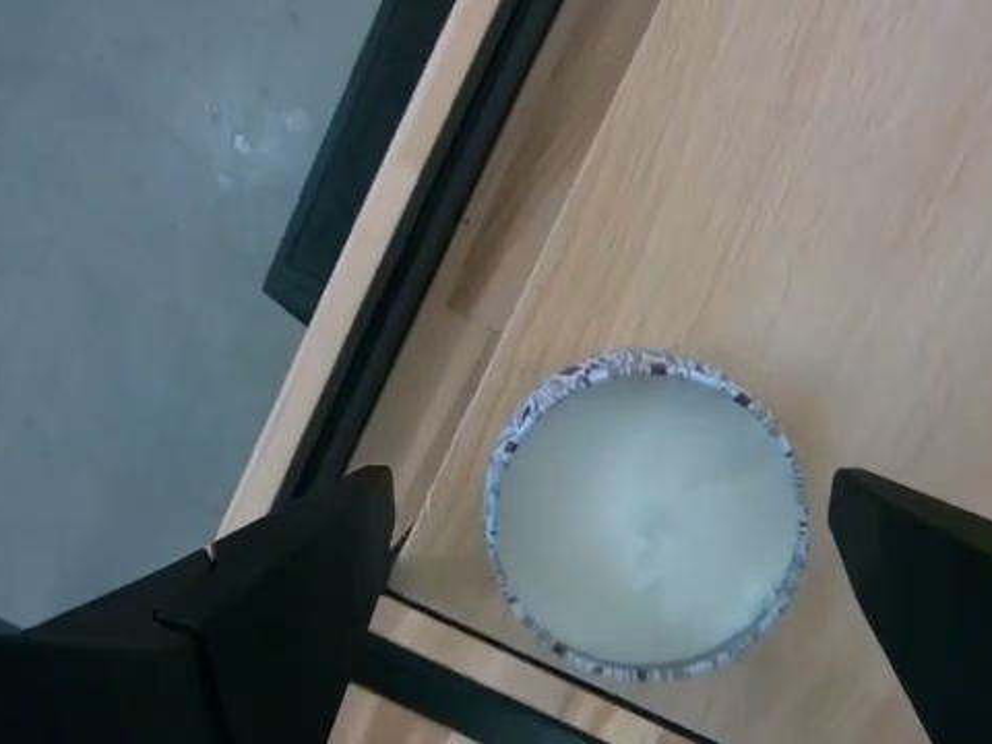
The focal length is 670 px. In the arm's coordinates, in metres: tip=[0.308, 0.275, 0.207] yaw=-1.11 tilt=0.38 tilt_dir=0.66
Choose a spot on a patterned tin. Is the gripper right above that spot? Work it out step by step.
Patterned tin: at (643, 513)
Spot straight below the gripper: (616, 475)
Offset right in the picture ≈ 0.005 m
Offset up in the picture ≈ -0.008 m
Picture right, in the arm's axes = (cos(yaw), sin(yaw)) = (cos(-1.11), sin(-1.11)) = (0.445, -0.896)
Picture up, in the arm's axes = (-sin(yaw), cos(yaw)) = (0.896, 0.445)
Move = offset right × picture right + offset up × picture up = 0.005 × (0.445, -0.896) + (-0.008) × (0.896, 0.445) = (-0.005, -0.008) m
Goal = tip + move = (0.308, 0.275) + (-0.005, -0.008) = (0.303, 0.267) m
Distance to move = √((-0.005)² + (-0.008)²) = 0.009 m
Lined up (within 0.02 m)? 0.009 < 0.02, so yes
